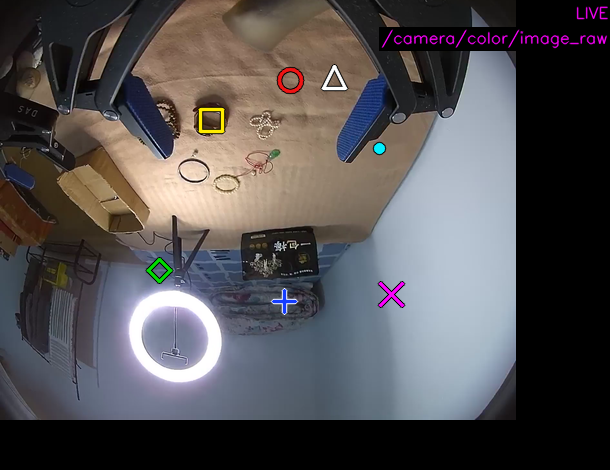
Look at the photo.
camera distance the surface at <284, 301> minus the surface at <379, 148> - 0.803 m
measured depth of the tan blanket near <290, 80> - 0.254 m
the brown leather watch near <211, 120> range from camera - 0.310 m
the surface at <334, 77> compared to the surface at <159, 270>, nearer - the surface at <334, 77>
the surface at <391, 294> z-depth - 0.484 m
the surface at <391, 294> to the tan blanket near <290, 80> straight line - 0.630 m
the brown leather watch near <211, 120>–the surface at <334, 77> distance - 0.222 m
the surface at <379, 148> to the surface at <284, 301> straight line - 1.060 m
